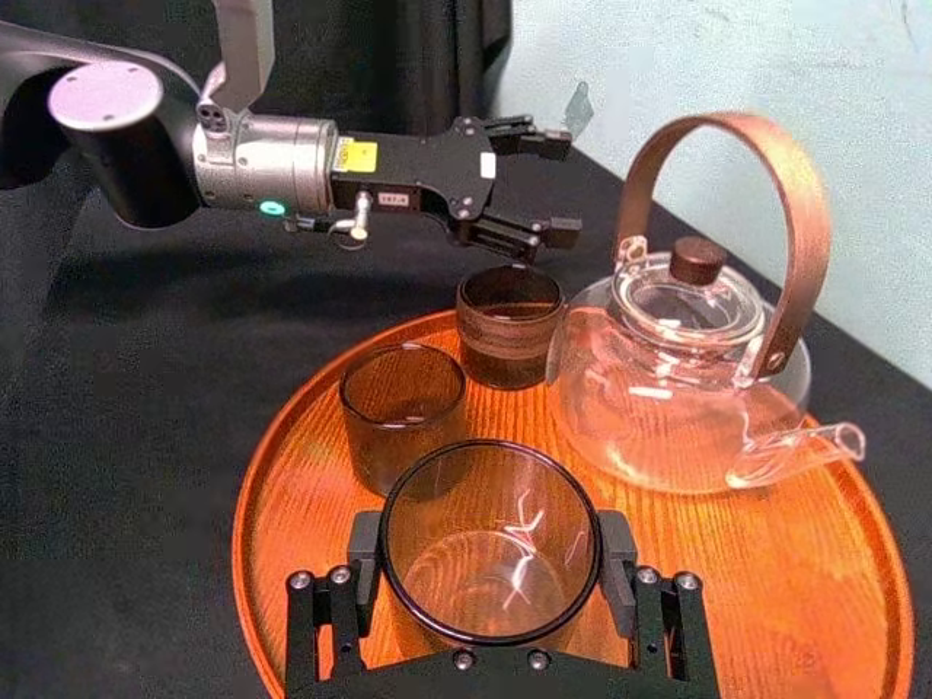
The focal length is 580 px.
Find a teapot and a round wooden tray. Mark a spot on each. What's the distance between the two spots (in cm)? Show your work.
Teapot: at (680, 374), depth ≈ 28.5 cm
Round wooden tray: at (797, 564), depth ≈ 28.2 cm
Offset in the image plane ≈ 11.0 cm
Depth offset = 28.5 − 28.2 = 0.3 cm
Distance = √(offset in the image plane² + depth offset²) = √(11.0² + 0.3²) = 11.0 cm
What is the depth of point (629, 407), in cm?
29.7
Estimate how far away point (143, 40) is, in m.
0.869
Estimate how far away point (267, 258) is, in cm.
54.0
